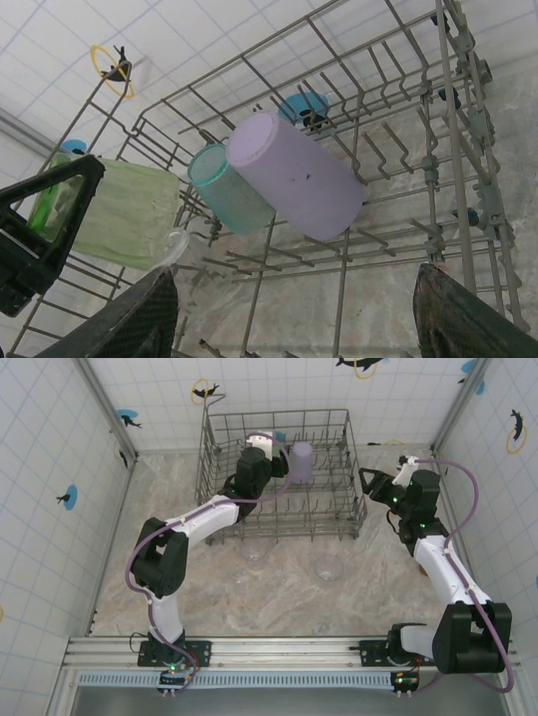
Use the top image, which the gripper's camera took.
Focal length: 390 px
(1) Along the gripper's pointing direction, how far is the fingertip plane from the lavender plastic cup seen at (x=298, y=174)?
Solution: 23.5 cm
(2) Is the arm lined up on the lavender plastic cup seen at (x=298, y=174), give or take 5 cm? Reply YES or NO.
Solution: NO
